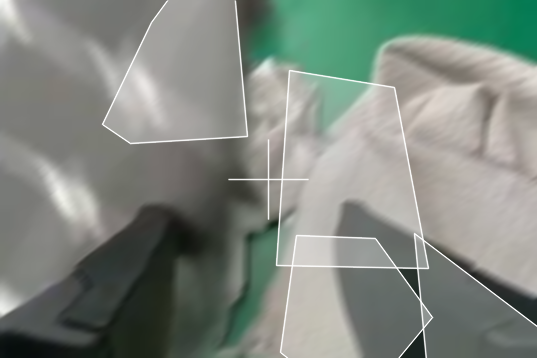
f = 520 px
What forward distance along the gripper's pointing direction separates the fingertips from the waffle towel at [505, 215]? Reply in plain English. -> For the fingertips to be even with the waffle towel at [505, 215], the arm must advance 7.2 inches.
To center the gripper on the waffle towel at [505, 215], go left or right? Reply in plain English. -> To grasp the waffle towel at [505, 215], the jaws have to slide right.
